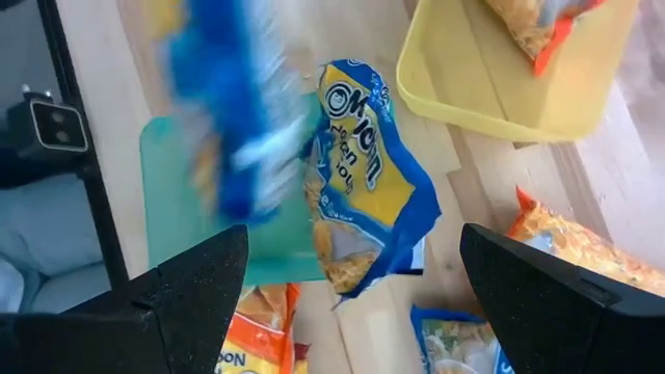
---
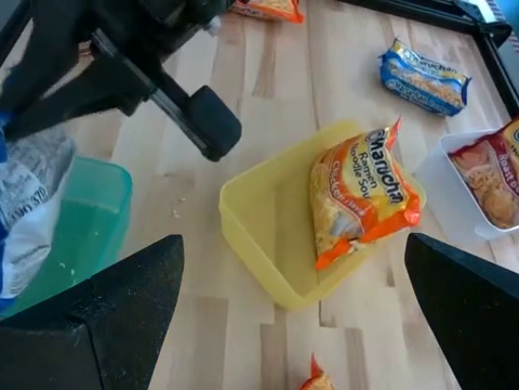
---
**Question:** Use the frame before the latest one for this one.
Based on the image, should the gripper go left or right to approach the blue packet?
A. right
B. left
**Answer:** A

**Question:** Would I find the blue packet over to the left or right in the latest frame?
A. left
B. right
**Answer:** A

